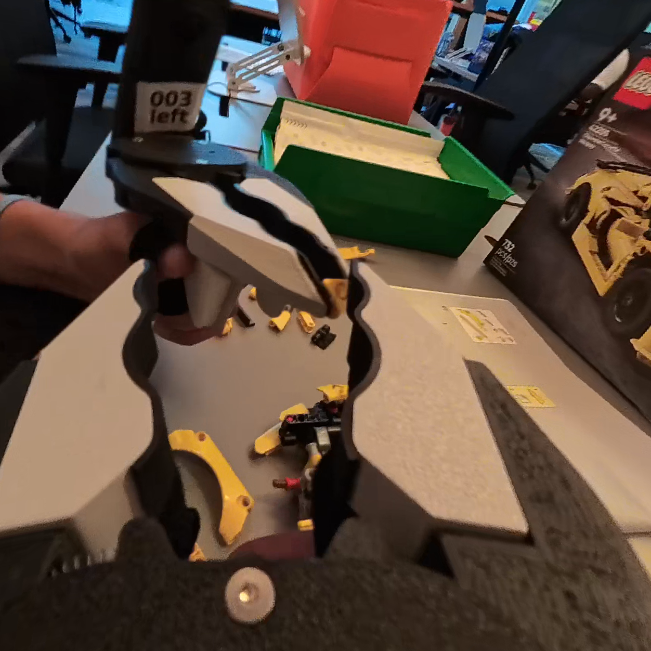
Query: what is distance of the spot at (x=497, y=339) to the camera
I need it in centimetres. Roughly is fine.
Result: 47 centimetres
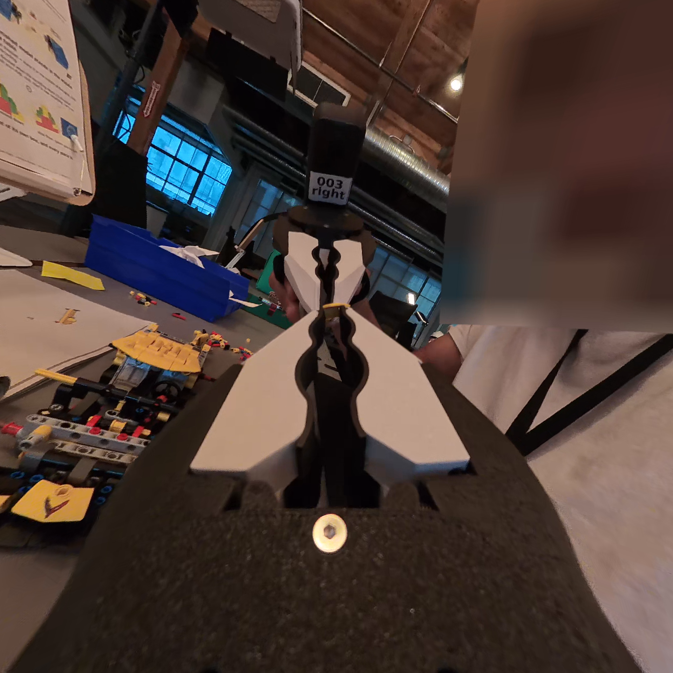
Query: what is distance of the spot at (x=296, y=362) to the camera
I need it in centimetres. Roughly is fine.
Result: 9 centimetres
